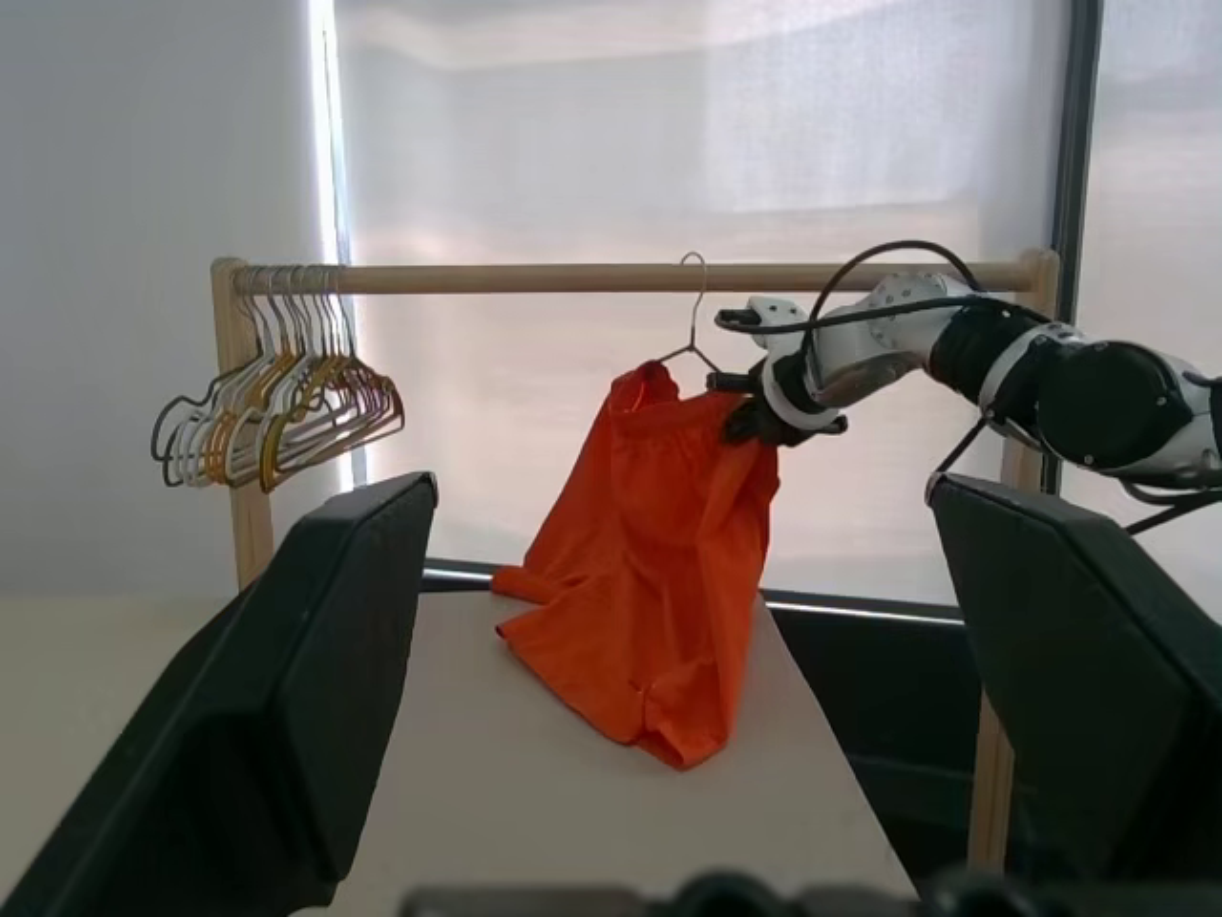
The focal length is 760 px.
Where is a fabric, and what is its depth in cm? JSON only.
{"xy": [642, 568], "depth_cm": 66.8}
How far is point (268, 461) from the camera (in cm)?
64.3
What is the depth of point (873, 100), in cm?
110.9
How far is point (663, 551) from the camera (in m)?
0.652
